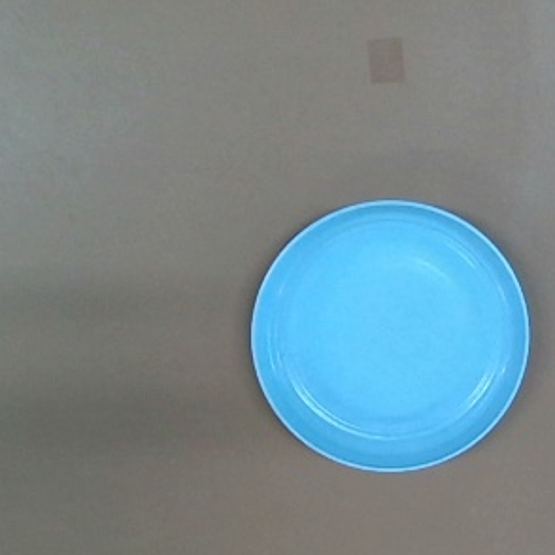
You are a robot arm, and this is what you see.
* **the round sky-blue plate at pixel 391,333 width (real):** 0.200 m
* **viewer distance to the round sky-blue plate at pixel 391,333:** 0.542 m
